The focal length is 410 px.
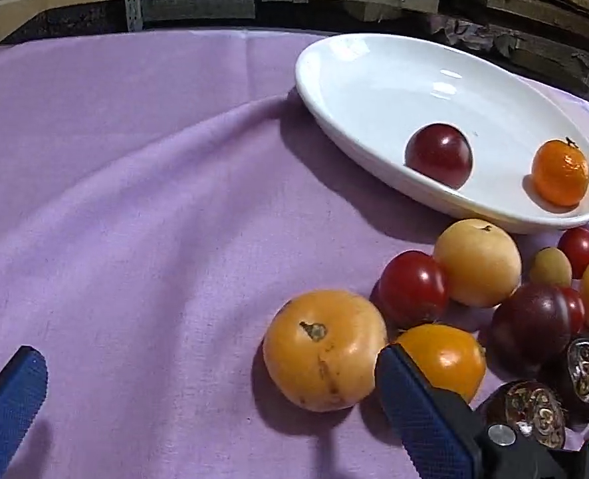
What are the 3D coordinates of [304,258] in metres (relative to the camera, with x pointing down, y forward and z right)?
(0.009, 0.200, 0.005)

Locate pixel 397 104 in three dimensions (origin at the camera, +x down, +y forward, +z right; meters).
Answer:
(-0.110, 0.321, 0.089)

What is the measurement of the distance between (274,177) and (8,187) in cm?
17.1

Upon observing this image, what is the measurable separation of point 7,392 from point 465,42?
1.618m

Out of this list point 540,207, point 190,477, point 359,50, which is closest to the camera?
point 190,477

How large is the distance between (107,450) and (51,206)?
0.117 m

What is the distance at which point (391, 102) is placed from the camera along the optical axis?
324 mm

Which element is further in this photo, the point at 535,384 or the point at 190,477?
the point at 535,384

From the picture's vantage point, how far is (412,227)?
227 mm

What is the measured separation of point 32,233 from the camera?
0.531 ft

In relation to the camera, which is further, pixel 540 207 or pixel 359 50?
pixel 359 50

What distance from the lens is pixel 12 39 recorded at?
425 millimetres

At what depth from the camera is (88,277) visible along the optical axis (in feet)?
0.567

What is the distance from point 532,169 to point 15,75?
48.2 cm

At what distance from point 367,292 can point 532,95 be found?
0.970 feet

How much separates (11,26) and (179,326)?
1.422 m

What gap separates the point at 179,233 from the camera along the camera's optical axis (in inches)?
7.85

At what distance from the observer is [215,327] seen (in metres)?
0.166

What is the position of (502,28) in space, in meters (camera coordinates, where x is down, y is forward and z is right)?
(-0.733, 1.206, 0.790)

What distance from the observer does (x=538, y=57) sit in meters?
1.266

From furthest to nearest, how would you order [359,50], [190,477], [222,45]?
1. [222,45]
2. [359,50]
3. [190,477]

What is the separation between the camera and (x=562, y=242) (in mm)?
214

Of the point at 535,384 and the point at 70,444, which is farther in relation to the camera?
the point at 535,384
